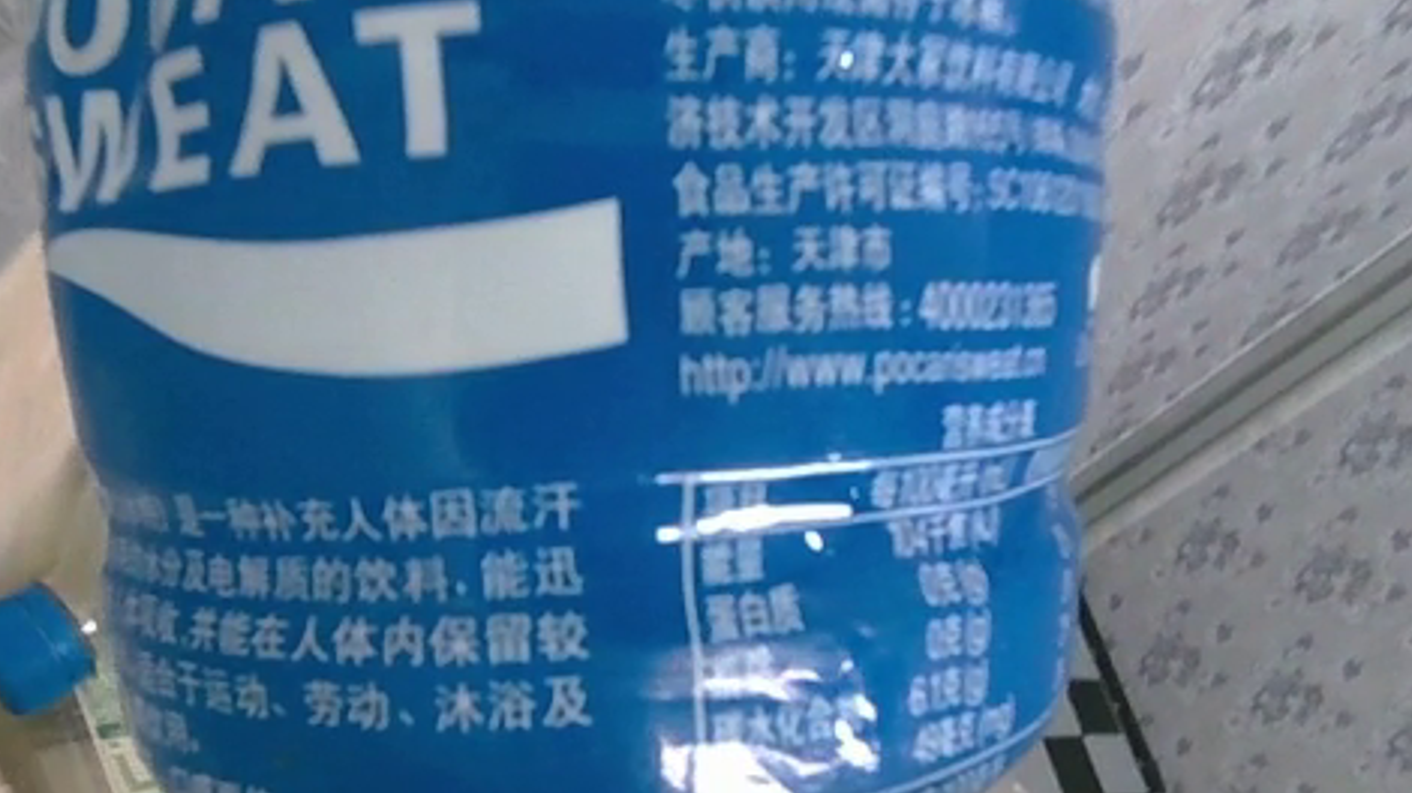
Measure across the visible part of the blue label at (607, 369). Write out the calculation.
True span ≈ 5.9 cm
Edges: (67, 369), (1083, 369)
Span in the image = 1083 − 67 = 1016 px
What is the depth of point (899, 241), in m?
0.06
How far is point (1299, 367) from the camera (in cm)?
75.4
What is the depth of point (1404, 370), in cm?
71.7
